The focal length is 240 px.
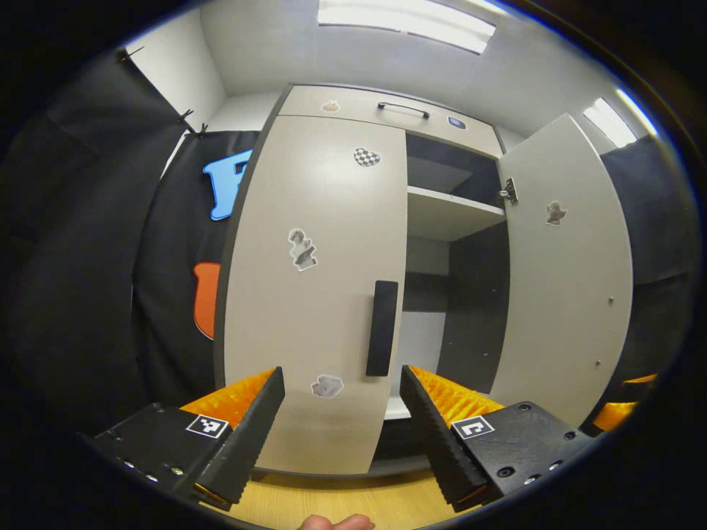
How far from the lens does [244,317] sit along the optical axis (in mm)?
290

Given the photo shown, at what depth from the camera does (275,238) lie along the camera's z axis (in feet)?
1.016

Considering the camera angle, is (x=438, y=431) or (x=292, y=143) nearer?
(x=438, y=431)

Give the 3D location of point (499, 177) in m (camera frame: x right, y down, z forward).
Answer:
(0.324, -0.223, 0.416)

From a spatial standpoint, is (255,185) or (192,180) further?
(192,180)

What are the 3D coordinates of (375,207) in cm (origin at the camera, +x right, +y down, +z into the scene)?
(3.2, -9.7, 33.8)

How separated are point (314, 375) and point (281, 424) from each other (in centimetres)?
12.2

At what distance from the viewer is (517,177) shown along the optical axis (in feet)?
1.181

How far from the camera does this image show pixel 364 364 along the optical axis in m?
0.305

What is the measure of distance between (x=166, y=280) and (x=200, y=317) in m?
0.194

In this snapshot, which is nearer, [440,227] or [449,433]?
[449,433]

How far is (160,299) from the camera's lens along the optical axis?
1.997ft

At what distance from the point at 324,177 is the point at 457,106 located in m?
1.848

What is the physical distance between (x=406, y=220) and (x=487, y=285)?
0.291 m

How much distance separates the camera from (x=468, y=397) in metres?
0.091

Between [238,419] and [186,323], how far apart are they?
0.790 metres

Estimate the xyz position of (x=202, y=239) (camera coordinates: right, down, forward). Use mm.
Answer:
(-534, -105, 711)

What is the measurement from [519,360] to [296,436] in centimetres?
41.5

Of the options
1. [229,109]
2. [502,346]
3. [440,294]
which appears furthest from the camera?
[229,109]

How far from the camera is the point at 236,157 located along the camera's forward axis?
77.8cm

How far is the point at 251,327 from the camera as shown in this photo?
0.290 m

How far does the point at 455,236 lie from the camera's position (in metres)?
0.616

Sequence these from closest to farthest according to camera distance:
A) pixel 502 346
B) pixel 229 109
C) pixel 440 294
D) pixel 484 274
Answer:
pixel 502 346 → pixel 484 274 → pixel 440 294 → pixel 229 109
